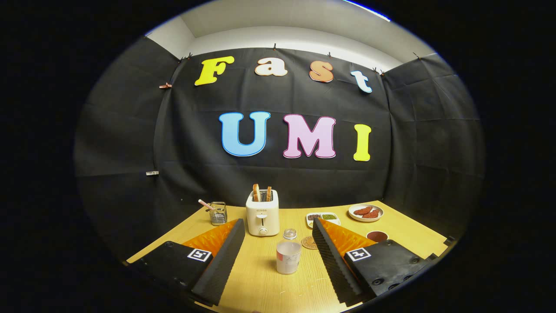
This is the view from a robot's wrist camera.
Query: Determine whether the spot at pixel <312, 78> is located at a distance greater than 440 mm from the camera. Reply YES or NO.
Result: YES
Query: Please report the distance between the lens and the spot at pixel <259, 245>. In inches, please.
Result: 16.8 in
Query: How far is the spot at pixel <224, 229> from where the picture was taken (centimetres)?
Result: 11.6 cm
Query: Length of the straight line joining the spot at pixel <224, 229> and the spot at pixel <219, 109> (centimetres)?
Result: 88.7 cm
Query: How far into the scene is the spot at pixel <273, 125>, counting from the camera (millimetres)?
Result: 840 mm
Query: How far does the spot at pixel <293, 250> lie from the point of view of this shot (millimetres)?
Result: 256 mm
